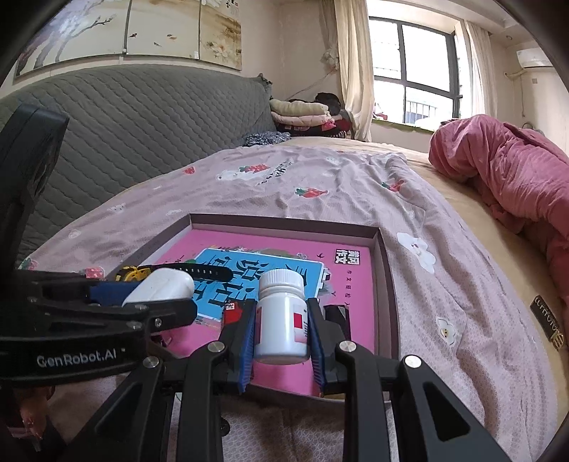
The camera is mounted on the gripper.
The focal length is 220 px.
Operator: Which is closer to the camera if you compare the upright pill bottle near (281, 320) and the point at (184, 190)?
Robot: upright pill bottle near (281, 320)
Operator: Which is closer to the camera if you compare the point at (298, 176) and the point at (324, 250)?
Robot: point at (324, 250)
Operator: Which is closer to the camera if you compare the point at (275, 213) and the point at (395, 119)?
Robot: point at (275, 213)
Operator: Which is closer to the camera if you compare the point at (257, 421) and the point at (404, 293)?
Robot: point at (257, 421)
